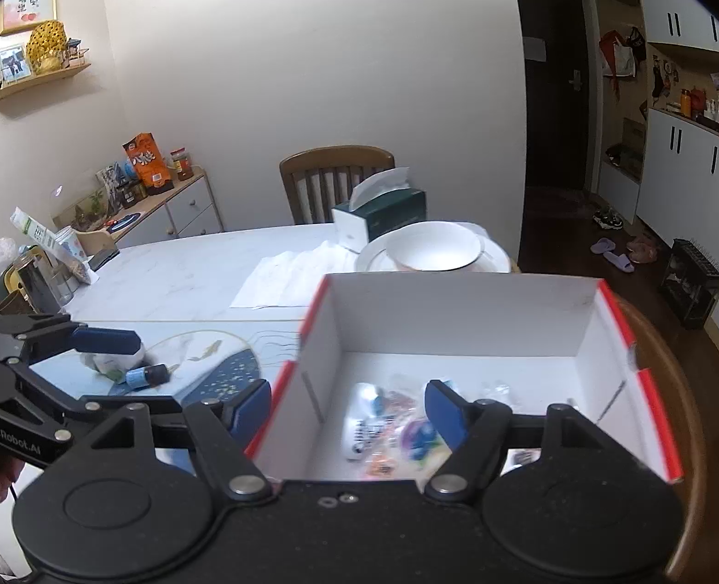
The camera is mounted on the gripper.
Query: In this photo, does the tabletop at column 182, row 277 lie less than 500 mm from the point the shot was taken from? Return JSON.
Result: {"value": false}
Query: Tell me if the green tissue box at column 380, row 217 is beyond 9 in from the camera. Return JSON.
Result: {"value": true}
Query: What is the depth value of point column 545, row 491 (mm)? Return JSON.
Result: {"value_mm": 47}
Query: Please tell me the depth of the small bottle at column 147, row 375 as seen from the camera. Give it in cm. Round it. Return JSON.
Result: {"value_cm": 37}
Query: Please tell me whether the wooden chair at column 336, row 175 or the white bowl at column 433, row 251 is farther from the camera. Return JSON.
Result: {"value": "wooden chair"}
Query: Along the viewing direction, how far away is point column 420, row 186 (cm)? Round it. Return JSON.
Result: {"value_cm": 127}
